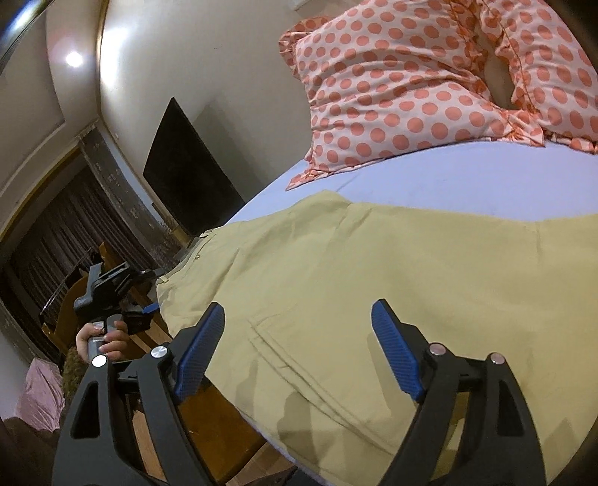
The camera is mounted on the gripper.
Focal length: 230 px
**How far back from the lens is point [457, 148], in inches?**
10.7 in.

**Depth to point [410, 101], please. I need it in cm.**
31.1 cm.

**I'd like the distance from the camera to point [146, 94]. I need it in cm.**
102.2 cm.

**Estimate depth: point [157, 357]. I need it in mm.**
65 mm.

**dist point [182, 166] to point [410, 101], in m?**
1.031 m.

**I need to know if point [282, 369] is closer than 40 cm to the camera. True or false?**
True.

